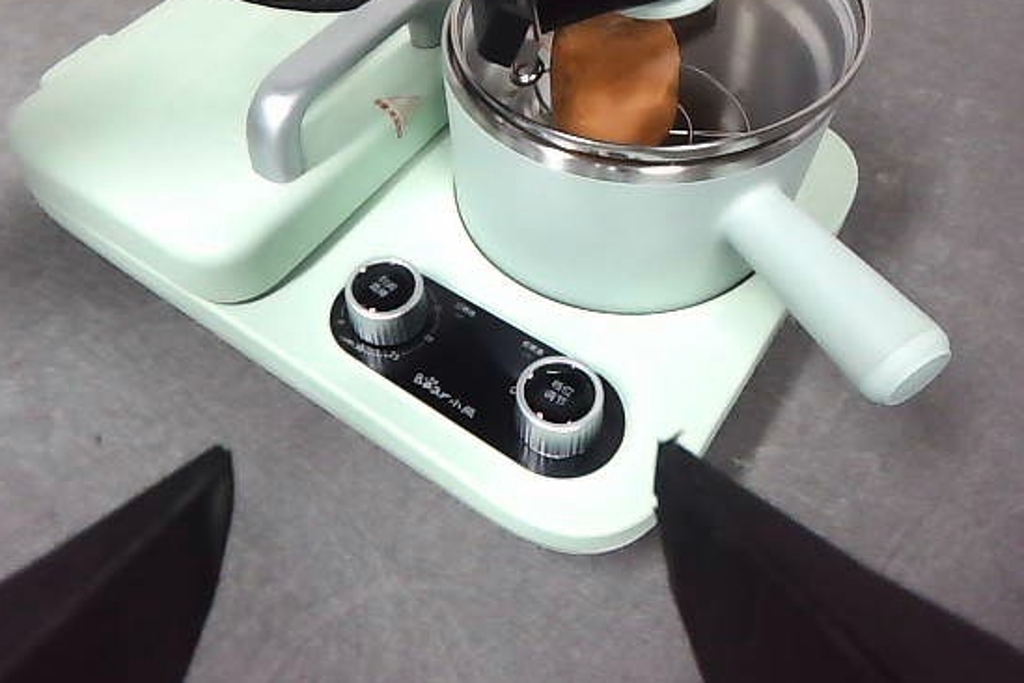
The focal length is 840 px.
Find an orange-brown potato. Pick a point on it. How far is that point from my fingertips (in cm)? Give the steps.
Where the fingertips would meet: pixel (448, 471), depth ≈ 12.3 cm
Orange-brown potato: pixel (616, 77), depth ≈ 33.1 cm
Forward = object depth − fingertip depth = 33.1 − 12.3 = 20.8 cm
Right of the fingertips ≈ 6.8 cm
Down from the fingertips ≈ -10.5 cm
Straight-line distance = √(forward² + right² + down²) = √(20.8² + 6.8² + (-10.5)²) = 24.3 cm
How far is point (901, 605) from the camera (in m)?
0.079
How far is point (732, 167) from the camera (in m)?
0.295
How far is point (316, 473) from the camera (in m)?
0.378
